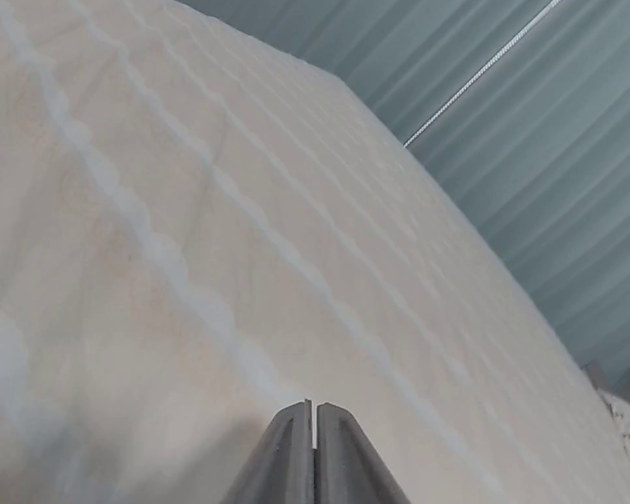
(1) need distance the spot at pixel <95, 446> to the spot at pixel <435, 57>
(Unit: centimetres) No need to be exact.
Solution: around 138 cm
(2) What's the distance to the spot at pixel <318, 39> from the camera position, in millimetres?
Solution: around 1224 mm
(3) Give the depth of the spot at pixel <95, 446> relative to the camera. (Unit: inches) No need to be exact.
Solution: around 3 in
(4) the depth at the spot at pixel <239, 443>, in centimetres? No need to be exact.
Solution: around 11 cm
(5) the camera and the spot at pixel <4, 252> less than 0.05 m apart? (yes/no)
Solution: no
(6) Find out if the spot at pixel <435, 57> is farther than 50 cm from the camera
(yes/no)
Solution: yes
